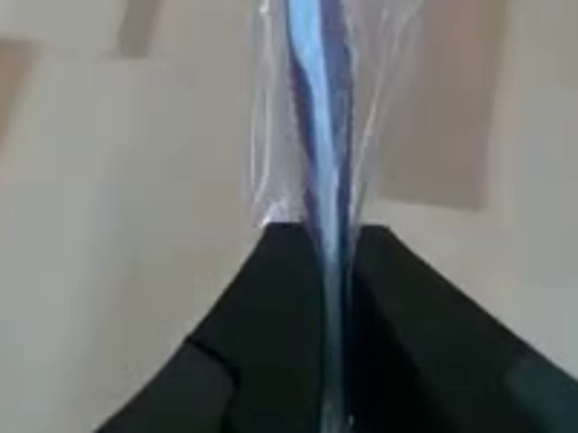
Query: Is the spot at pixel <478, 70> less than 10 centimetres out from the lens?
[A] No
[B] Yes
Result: [A] No
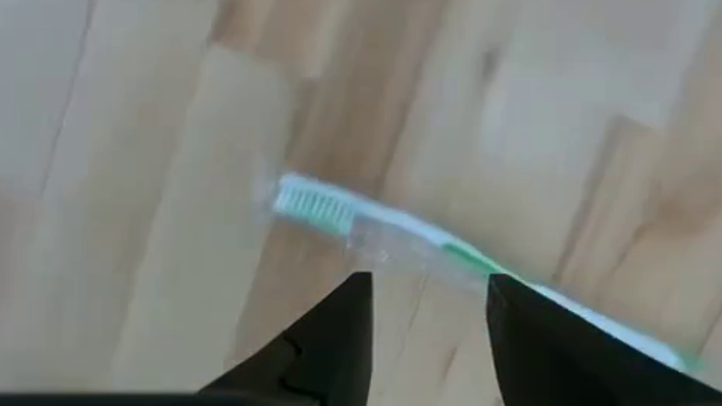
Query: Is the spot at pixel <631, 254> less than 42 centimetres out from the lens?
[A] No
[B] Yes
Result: [B] Yes
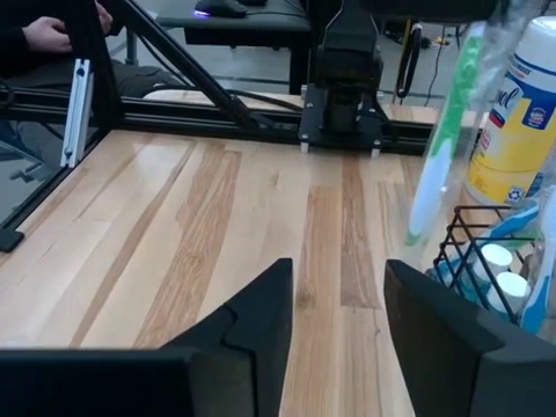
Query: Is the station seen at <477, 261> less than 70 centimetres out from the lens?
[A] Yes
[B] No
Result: [A] Yes
